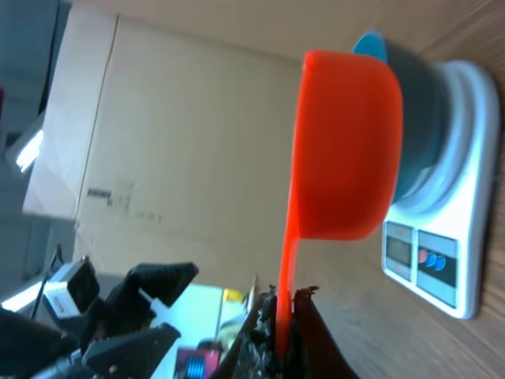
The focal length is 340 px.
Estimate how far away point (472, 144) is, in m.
0.263
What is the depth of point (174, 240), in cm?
112.2
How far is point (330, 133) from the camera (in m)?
0.087
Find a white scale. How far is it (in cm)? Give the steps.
Location: (436, 219)
Edges: (426, 299), (457, 61)
Apparent size = sqrt((457 - 426)^2 + (299 - 61)^2) = 240 px
Real size: about 21.3 cm
Depth = focal length * real size / apparent size = 340 * 21.3 / 240 = 30.2 cm
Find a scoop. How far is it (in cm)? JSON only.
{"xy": [346, 143], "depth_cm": 8.6}
